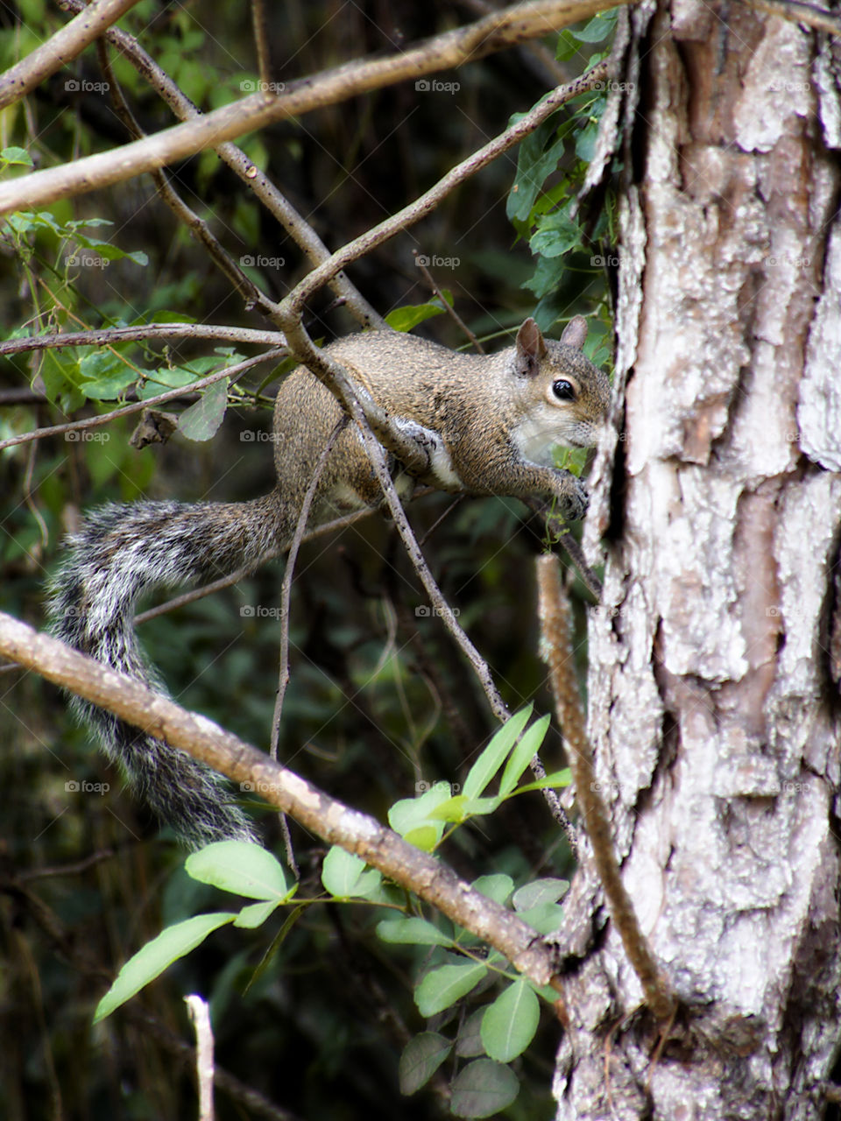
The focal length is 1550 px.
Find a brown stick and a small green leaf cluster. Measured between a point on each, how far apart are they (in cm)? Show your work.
Brown stick: pixel (590, 787), depth ~ 85.6 cm
Small green leaf cluster: pixel (434, 939), depth ~ 107.7 cm
Gap in the image plane ~ 16.1 cm
Depth gap = 107.7 - 85.6 = 22.1 cm
Distance = sqrt(gap in the image plane**2 + depth gap**2) = sqrt(16.1**2 + 22.1**2) = 27.3 cm
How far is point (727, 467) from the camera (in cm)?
99.2
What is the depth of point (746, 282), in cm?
98.6
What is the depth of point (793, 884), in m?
0.972
